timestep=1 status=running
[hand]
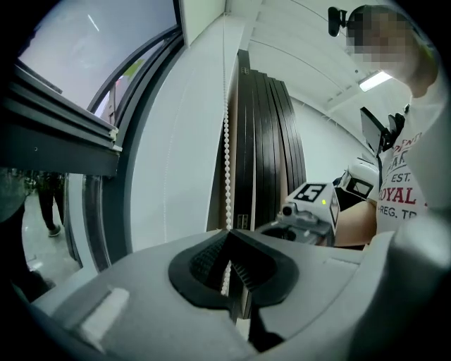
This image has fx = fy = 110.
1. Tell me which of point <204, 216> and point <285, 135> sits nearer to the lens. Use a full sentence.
The nearer to the camera, of point <204, 216> and point <285, 135>, is point <204, 216>.
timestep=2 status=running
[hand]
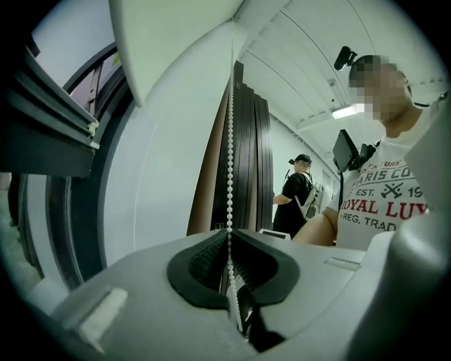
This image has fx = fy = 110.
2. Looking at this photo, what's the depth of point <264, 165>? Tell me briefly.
The depth of point <264, 165> is 0.624 m.
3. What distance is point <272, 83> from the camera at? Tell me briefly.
The depth at point <272, 83> is 1.355 m.
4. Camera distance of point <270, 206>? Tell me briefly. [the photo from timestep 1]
The depth of point <270, 206> is 0.474 m.
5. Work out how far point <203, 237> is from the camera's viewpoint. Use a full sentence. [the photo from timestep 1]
Relative to the camera, point <203, 237> sits at a depth of 0.088 m.
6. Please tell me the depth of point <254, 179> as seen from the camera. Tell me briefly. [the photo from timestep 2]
The camera's distance to point <254, 179> comes out to 0.592 m.
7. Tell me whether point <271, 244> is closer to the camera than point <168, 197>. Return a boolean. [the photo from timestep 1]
True
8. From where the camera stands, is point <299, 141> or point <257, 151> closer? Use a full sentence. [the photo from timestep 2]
Between point <299, 141> and point <257, 151>, the one that comes first in depth is point <257, 151>.
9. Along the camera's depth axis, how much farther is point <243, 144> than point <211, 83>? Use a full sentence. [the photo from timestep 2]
The additional distance from the camera to point <243, 144>, beyond point <211, 83>, is 0.248 m.
